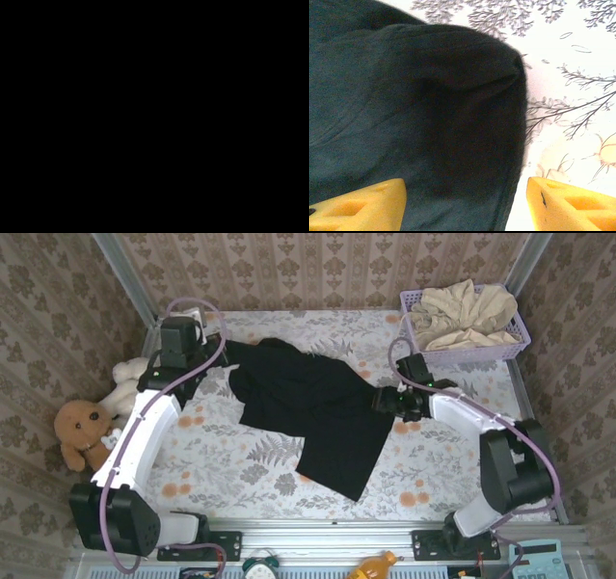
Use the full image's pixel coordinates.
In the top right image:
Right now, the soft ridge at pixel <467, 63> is 61 millimetres from the gripper tips.
